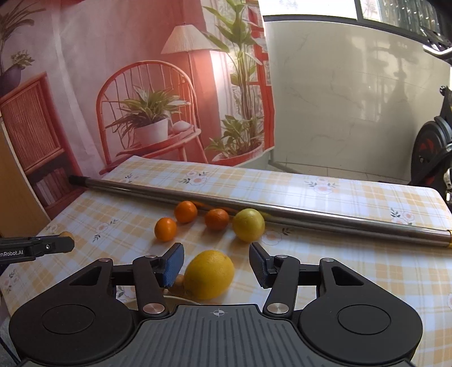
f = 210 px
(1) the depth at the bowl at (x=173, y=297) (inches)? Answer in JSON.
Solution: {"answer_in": 8.4}
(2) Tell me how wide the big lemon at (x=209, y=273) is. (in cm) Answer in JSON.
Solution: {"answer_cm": 5.3}
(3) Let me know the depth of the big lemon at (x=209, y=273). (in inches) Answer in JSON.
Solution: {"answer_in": 8.5}
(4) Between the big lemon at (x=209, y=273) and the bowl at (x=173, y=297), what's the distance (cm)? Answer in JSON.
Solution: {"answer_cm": 5.1}
